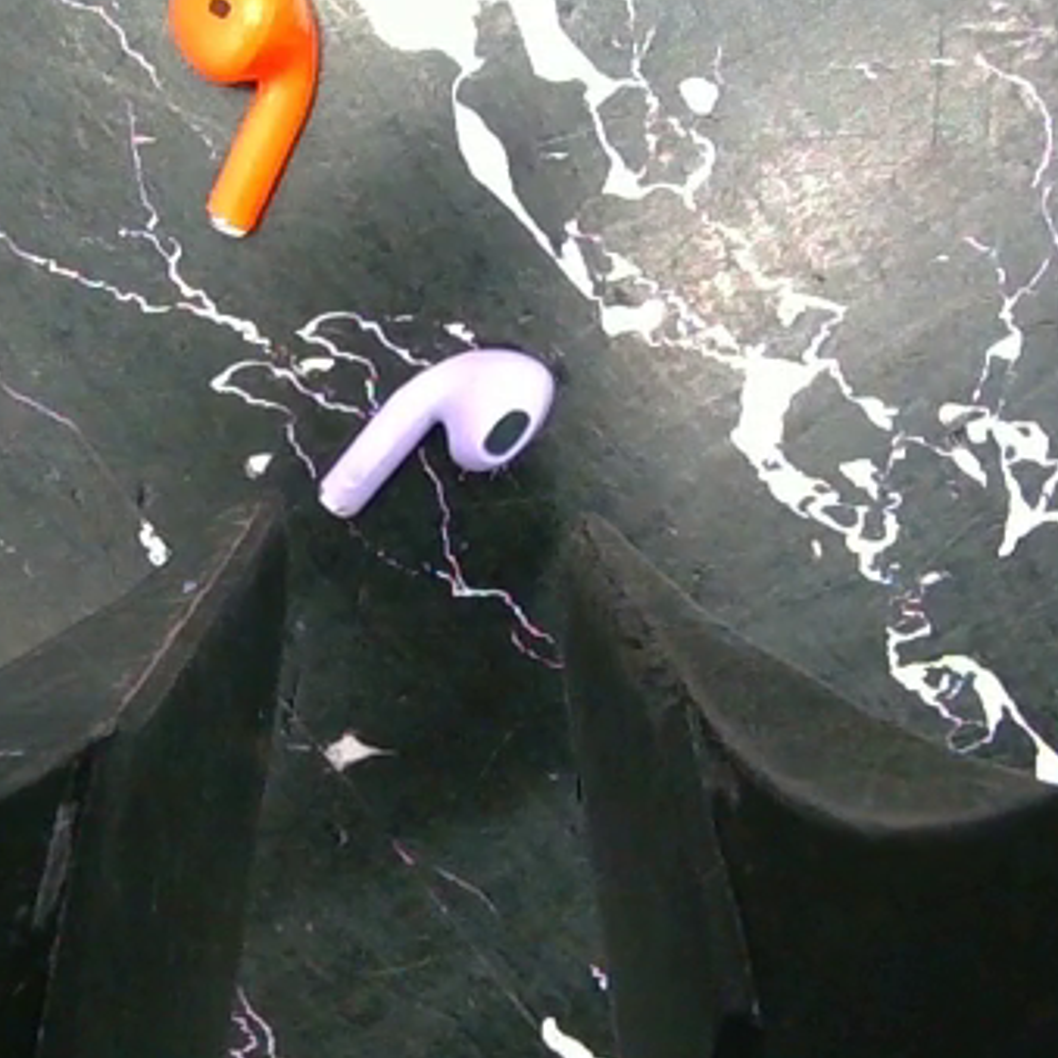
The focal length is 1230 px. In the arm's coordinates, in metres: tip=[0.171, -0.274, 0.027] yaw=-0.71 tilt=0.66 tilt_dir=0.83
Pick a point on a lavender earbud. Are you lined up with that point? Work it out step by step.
Lavender earbud: pixel (488, 397)
Going straight down, the gripper lands at: (417, 503)
Gap right in the image ~ 0.008 m
Gap up in the image ~ 0.016 m
Image right, in the arm's axes = (cos(yaw), sin(yaw)) = (cos(-0.71), sin(-0.71)) = (0.758, -0.652)
Image up, in the arm's axes = (-sin(yaw), cos(yaw)) = (0.652, 0.758)
Move = gap right * image right + gap up * image up = 0.008 * (0.758, -0.652) + 0.016 * (0.652, 0.758) = (0.016, 0.007) m
Target = tip + move = (0.171, -0.274) + (0.016, 0.007) = (0.187, -0.267) m
Length of the move = sqrt(0.016**2 + 0.007**2) = 0.017 m
Lined up (within 0.02 m)? 0.017 < 0.02, so yes
